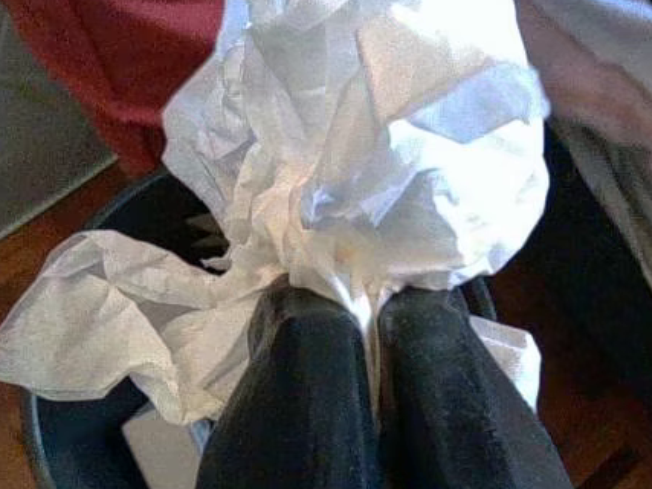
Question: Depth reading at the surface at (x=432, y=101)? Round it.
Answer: 8 cm

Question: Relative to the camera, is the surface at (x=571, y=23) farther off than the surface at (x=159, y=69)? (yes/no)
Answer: No

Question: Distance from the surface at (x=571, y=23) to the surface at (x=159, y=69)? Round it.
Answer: 25 cm

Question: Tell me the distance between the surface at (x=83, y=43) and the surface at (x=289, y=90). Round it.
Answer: 32 cm

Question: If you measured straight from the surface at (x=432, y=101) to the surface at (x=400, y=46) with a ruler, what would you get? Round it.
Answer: 1 cm

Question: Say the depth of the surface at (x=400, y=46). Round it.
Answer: 8 cm

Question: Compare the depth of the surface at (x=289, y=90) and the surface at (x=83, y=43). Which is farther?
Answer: The surface at (x=83, y=43)

